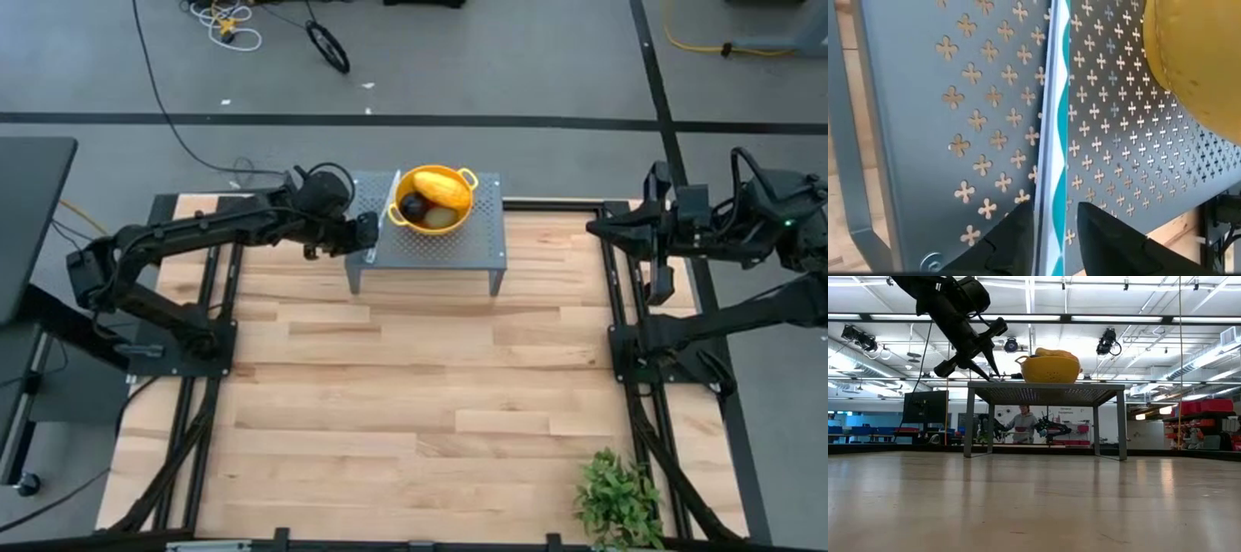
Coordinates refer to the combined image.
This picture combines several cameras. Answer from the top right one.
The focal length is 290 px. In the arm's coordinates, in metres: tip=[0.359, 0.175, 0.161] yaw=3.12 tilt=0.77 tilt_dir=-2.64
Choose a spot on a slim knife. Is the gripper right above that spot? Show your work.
Slim knife: at (1051, 136)
Where the gripper would land: (1051, 216)
Error right in the picture ≈ 0.001 m
Error up in the picture ≈ 0.030 m
Picture right, in the arm's axes = (cos(yaw), sin(yaw)) = (cos(3.12), sin(3.12)) = (-1.000, 0.022)
Picture up, in the arm's axes = (-sin(yaw), cos(yaw)) = (-0.022, -1.000)
Move = error right × picture right + error up × picture up = 0.001 × (-1.000, 0.022) + 0.030 × (-0.022, -1.000) = (-0.002, -0.030) m
Target = tip + move = (0.359, 0.175) + (-0.002, -0.030) = (0.357, 0.145) m
Length of the move = √((-0.002)² + (-0.030)²) = 0.030 m
Lined up (within 0.02 m)? 0.030 ≥ 0.02, so no
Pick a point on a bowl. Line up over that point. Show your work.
Bowl: at (1227, 73)
Where the gripper would land: (1051, 216)
Error right in the picture ≈ 0.037 m
Error up in the picture ≈ 0.051 m
Picture right, in the arm's axes = (cos(yaw), sin(yaw)) = (cos(3.12), sin(3.12)) = (-1.000, 0.022)
Picture up, in the arm's axes = (-sin(yaw), cos(yaw)) = (-0.022, -1.000)
Move = error right × picture right + error up × picture up = 0.037 × (-1.000, 0.022) + 0.051 × (-0.022, -1.000) = (-0.038, -0.050) m
Target = tip + move = (0.359, 0.175) + (-0.038, -0.050) = (0.321, 0.125) m
Length of the move = √((-0.038)² + (-0.050)²) = 0.063 m
Already lined up (within 0.02 m)? 0.063 ≥ 0.02, so no
